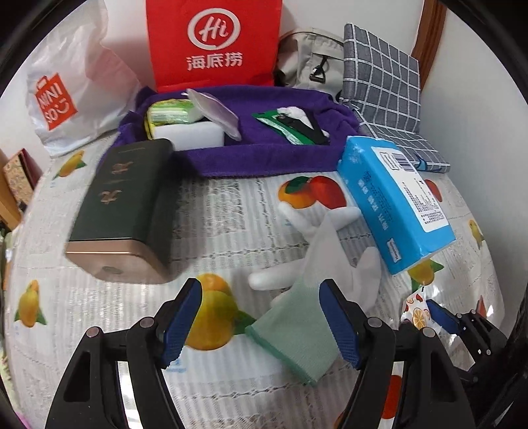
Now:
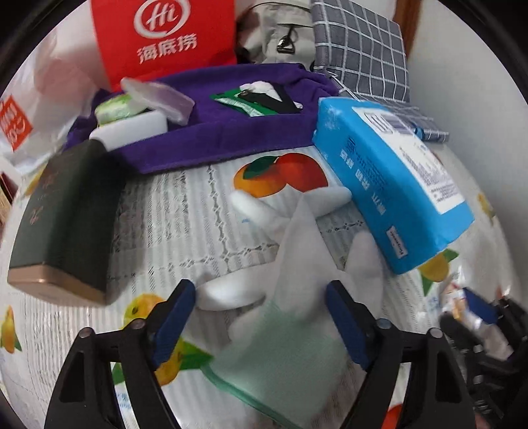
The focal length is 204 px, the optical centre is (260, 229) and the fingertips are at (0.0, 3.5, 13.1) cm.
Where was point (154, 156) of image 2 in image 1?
[214, 164]
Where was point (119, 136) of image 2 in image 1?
[183, 140]
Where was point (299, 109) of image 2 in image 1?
[326, 138]
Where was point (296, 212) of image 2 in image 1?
[322, 224]
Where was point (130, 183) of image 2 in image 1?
[186, 183]
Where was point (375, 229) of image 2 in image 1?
[379, 240]
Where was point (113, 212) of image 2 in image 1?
[173, 205]
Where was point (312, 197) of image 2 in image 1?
[334, 214]
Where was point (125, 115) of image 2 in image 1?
[183, 120]
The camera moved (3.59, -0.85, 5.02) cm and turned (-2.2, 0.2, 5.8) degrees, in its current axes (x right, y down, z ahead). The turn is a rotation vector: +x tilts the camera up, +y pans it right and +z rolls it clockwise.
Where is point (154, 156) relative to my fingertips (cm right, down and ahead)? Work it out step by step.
Match in image 1: (214, 164)
Lens distortion: too large to triangulate
Estimated depth ≈ 15.0 cm
Right of the camera ≈ -9.2 cm
Down from the camera ≈ -6.2 cm
From the fingertips = (right, down, depth) - fingertips = (-9.2, -6.2, 15.0) - (0.0, 3.5, 13.1) = (-9.2, -9.7, 1.9) cm
Between the fingers? no
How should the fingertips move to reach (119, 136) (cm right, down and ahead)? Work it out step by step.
Match in image 1: (183, 140)
Lens distortion: too large to triangulate
Estimated depth ≈ 14.3 cm
Right of the camera ≈ -13.4 cm
Down from the camera ≈ -8.8 cm
From the fingertips = (right, down, depth) - fingertips = (-13.4, -8.8, 14.3) - (0.0, 3.5, 13.1) = (-13.4, -12.3, 1.2) cm
Between the fingers? no
